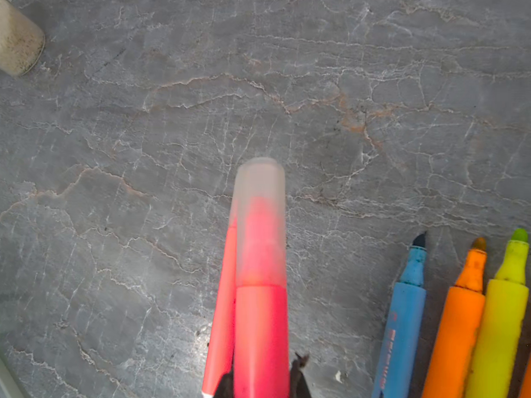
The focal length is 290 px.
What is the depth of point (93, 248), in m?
0.243
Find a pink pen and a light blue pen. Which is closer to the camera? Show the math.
Pink pen: pixel (262, 352), depth ≈ 7.6 cm
Light blue pen: pixel (388, 397), depth ≈ 14.0 cm
Depths: 7.6 < 14.0
Closer: pink pen
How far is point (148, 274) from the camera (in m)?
0.218
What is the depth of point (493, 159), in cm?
15.7
